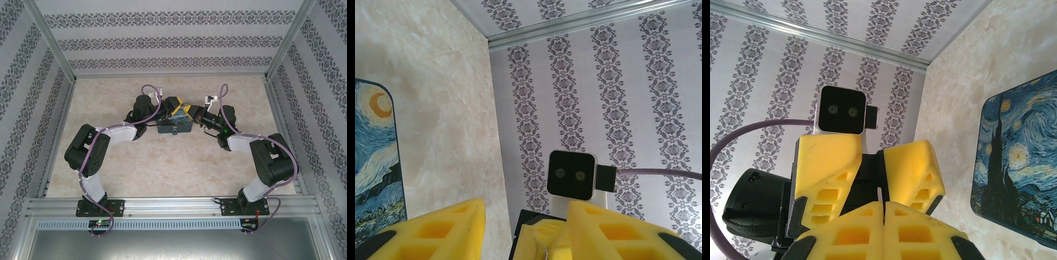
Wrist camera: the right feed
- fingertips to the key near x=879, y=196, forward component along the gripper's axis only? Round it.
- It's 6 cm.
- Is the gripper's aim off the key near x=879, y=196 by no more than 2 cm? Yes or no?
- No
